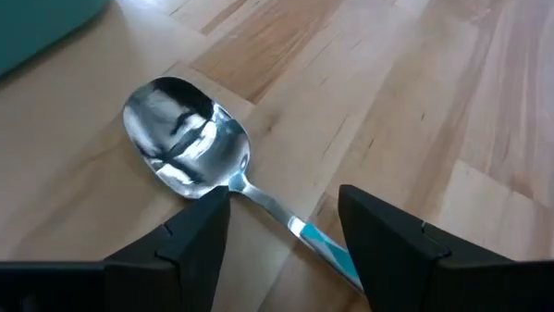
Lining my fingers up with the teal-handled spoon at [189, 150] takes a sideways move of 3.5cm left.
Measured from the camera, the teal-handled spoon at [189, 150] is 10.4cm away.
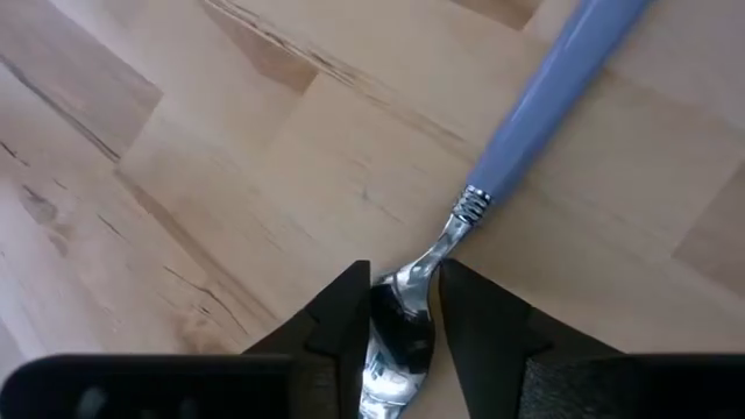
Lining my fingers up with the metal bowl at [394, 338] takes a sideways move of 0.5cm left.
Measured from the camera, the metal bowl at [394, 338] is 10.0cm away.
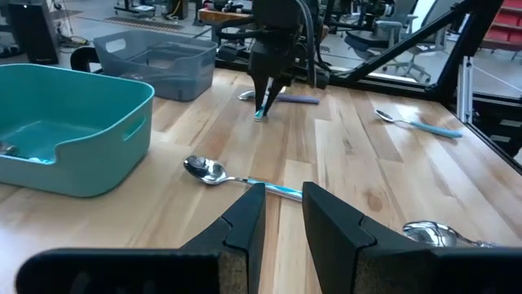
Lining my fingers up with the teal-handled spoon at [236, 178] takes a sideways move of 4.2cm left.
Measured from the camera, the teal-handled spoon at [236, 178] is 31.6cm away.
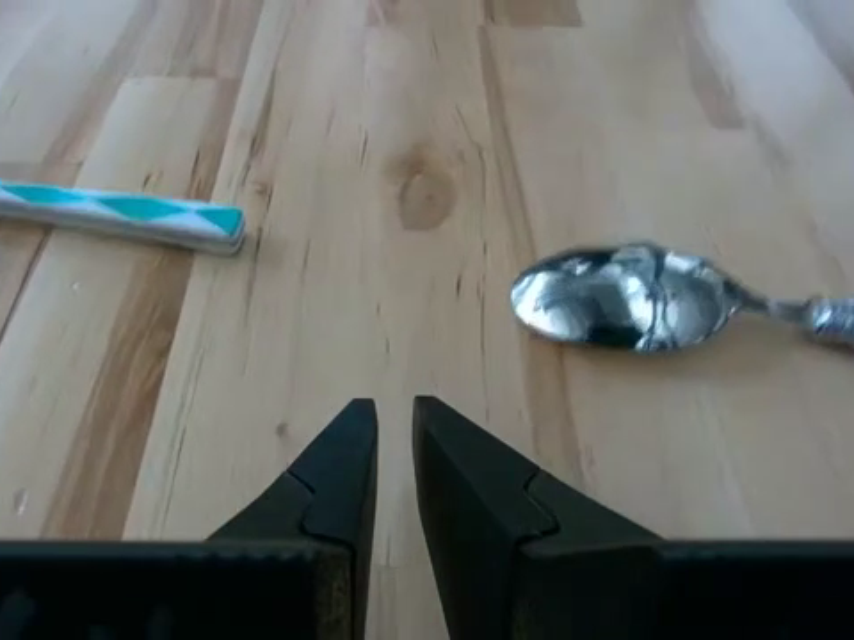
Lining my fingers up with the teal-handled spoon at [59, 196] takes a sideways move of 9.2cm left.
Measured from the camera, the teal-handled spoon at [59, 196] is 16.3cm away.
